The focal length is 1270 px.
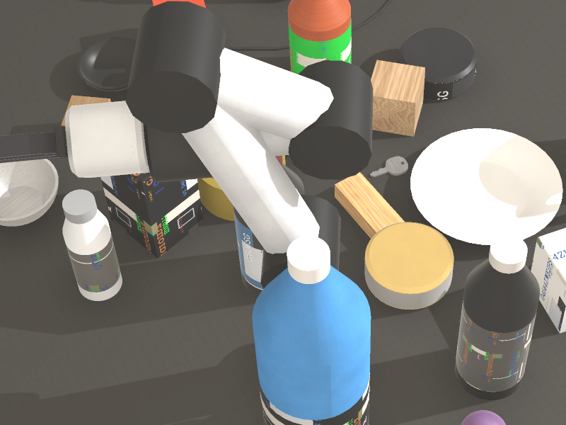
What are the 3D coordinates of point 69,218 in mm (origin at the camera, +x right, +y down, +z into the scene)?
(-194, 5, 1151)

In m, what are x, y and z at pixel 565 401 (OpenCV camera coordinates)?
(0.256, 0.171, 1.149)

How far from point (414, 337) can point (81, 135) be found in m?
0.426

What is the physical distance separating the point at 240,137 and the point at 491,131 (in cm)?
49.0

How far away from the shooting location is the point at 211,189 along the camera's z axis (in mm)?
1266

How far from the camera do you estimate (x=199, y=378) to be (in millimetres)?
1180

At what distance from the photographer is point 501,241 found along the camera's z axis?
1030 mm

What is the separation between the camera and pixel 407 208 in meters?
1.294

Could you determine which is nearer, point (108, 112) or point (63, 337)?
point (108, 112)

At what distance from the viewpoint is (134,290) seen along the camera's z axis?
1245 mm

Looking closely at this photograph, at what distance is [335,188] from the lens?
4.247 ft

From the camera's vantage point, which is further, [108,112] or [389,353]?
[389,353]

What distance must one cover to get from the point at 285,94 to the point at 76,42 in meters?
0.620

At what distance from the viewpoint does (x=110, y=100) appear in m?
1.349

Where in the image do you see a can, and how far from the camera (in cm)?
(408, 265), 120.6 cm

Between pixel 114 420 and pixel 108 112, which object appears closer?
pixel 108 112

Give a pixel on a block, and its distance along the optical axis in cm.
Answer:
[365,204], 127.3 cm

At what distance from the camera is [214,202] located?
1282 mm

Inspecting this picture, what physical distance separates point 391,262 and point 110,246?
267mm
